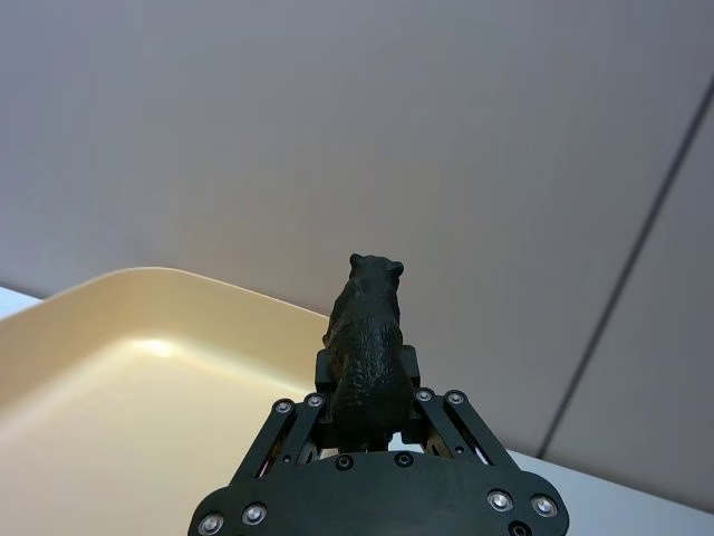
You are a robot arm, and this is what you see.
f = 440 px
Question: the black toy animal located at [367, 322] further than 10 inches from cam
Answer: no

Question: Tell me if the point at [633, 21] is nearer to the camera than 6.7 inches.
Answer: no

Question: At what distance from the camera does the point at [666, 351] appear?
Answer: ~12.3 inches

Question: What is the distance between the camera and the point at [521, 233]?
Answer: ~12.2 inches

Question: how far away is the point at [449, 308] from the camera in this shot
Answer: ~13.8 inches

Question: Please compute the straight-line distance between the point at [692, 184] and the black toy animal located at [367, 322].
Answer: ~9.6 inches

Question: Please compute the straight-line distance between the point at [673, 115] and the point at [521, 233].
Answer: ~4.3 inches

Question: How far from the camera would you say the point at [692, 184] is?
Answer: ~10.6 inches

